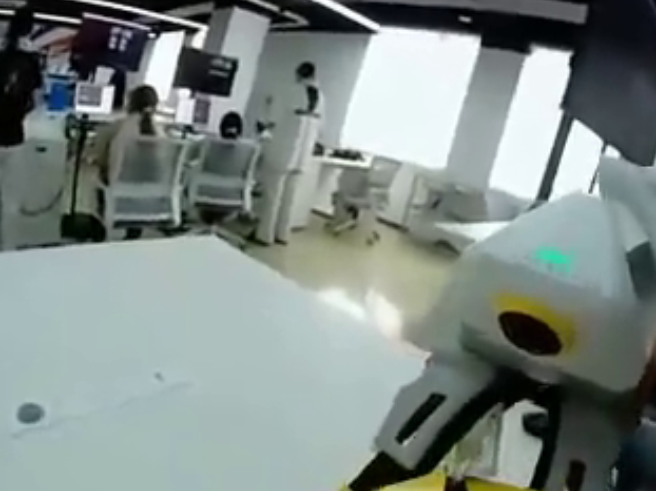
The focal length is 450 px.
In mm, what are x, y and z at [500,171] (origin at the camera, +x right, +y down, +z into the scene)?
(1920, -857, 4728)

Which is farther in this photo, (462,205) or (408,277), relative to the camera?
(462,205)

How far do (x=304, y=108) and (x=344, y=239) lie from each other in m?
1.625

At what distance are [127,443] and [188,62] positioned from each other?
140.05 inches

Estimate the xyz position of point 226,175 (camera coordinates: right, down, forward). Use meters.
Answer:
(-0.793, -0.524, 3.348)

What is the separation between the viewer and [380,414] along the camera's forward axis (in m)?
0.638

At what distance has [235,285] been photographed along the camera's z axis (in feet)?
3.316

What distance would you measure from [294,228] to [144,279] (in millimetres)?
3832

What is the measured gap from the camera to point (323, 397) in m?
0.657

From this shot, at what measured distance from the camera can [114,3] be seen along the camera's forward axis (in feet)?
18.210

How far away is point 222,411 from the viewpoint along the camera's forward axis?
1.897ft

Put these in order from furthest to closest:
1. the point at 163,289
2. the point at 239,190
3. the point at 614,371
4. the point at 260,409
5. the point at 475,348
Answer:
the point at 239,190 > the point at 163,289 > the point at 260,409 > the point at 475,348 > the point at 614,371

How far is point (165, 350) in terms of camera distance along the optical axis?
0.692 meters

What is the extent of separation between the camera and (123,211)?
251.3 centimetres

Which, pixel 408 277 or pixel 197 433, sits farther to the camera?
pixel 408 277

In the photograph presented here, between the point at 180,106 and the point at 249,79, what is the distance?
328.0cm

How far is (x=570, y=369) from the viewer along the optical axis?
13.0cm

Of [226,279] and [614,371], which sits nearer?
[614,371]

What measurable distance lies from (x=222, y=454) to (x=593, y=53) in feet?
2.662

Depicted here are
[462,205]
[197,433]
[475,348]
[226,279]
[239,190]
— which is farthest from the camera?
[462,205]

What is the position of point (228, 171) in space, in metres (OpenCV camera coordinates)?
(-0.778, -0.556, 3.350)

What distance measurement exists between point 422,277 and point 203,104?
8.486 ft

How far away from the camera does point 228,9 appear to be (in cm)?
608.8
